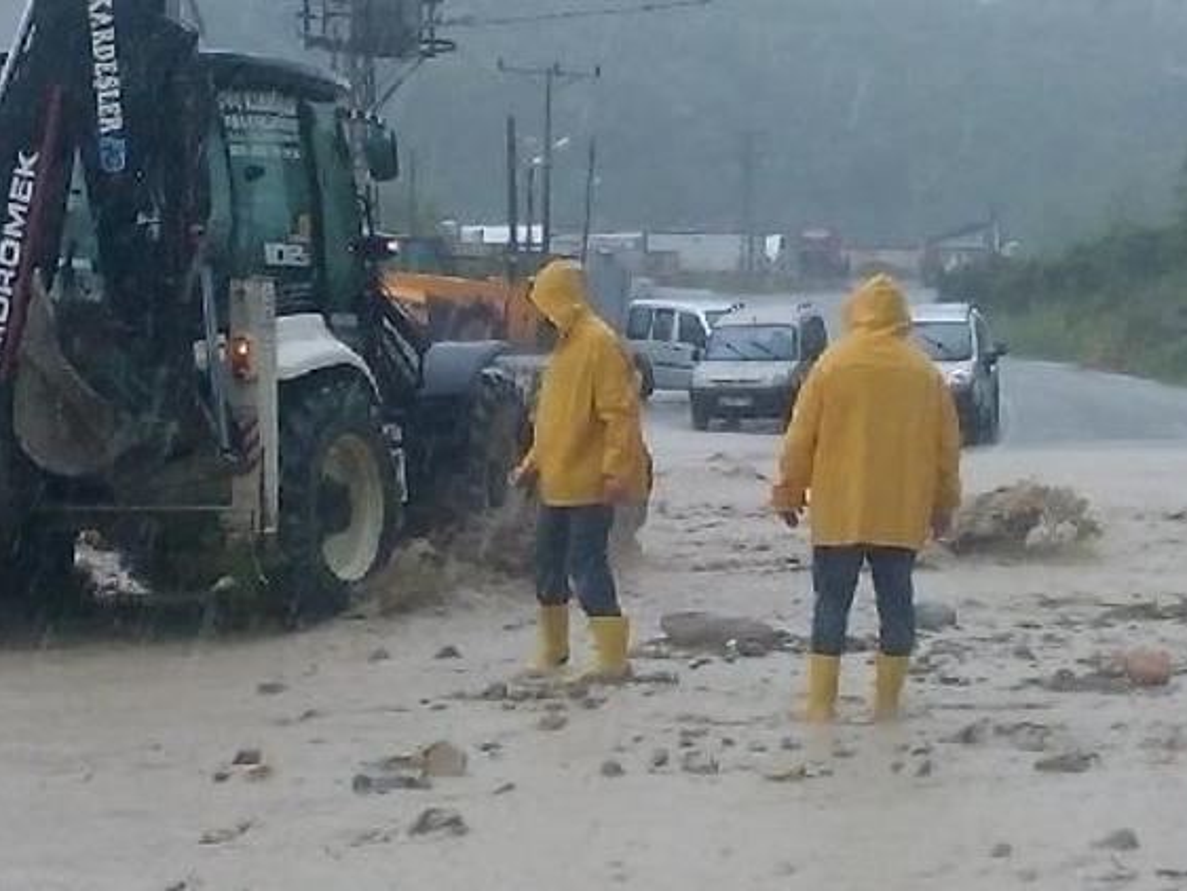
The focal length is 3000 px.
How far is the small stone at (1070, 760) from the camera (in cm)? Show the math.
Edge pixels: (1035, 762), (1096, 761)
Real span ≈ 20.5 cm
Span in pixels = √((1096 − 1035)² + (762 − 761)²) = 61 px
Depth = focal length × real span / span in pixels = 3000 × 20.5 / 61 = 1008.2 cm
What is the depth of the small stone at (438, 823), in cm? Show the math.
Edge pixels: (407, 829), (469, 829)
Real span ≈ 19.0 cm
Span in pixels = 469 − 407 = 62 px
Depth = focal length × real span / span in pixels = 3000 × 19.0 / 62 = 919.4 cm
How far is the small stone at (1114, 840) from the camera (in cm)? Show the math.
Edge pixels: (1093, 843), (1140, 843)
Real span ≈ 13.5 cm
Span in pixels = 1140 − 1093 = 47 px
Depth = focal length × real span / span in pixels = 3000 × 13.5 / 47 = 861.7 cm
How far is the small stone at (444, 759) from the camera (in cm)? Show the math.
Edge pixels: (420, 759), (468, 759)
Real span ≈ 16.4 cm
Span in pixels = 468 − 420 = 48 px
Depth = focal length × real span / span in pixels = 3000 × 16.4 / 48 = 1025.0 cm
